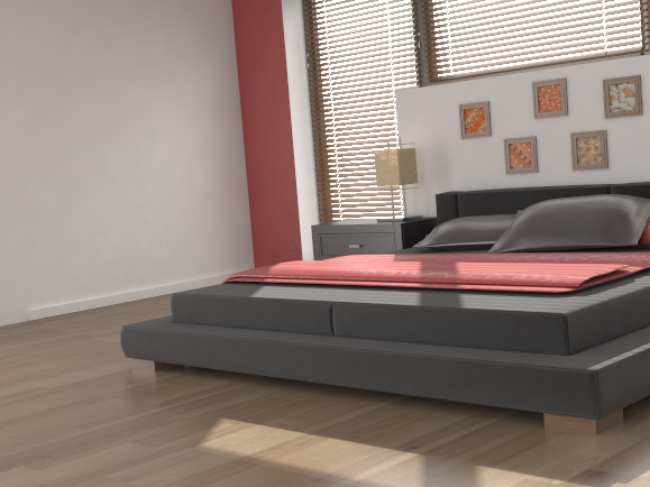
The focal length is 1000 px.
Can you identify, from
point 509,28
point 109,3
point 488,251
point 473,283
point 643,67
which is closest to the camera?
point 473,283

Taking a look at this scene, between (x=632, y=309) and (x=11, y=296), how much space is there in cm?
388

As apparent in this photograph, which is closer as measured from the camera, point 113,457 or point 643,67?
point 113,457

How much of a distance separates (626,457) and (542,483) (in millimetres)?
289

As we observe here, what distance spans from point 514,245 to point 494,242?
218 mm

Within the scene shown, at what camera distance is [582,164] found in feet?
17.6

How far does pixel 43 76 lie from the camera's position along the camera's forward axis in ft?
19.8

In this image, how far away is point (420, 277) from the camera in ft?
12.3

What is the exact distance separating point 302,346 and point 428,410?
0.53 metres

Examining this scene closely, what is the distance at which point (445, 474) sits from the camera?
2527 mm

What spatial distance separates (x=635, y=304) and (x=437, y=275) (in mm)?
744

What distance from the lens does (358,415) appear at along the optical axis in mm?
3158

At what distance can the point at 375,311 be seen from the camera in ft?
11.2

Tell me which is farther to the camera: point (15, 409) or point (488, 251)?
point (488, 251)

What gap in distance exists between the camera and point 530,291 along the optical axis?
3336mm

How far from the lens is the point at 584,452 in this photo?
103 inches

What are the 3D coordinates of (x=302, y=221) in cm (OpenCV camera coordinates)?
(-16, -15, 699)

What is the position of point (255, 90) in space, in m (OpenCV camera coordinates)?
(-0.50, -1.09, 7.12)

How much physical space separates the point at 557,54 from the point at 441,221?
1135 millimetres

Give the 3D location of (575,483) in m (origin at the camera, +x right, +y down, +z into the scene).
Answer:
(0.59, 0.57, 2.40)

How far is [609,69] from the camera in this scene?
5.22m

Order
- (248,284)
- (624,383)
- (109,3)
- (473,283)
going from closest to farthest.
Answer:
(624,383), (473,283), (248,284), (109,3)
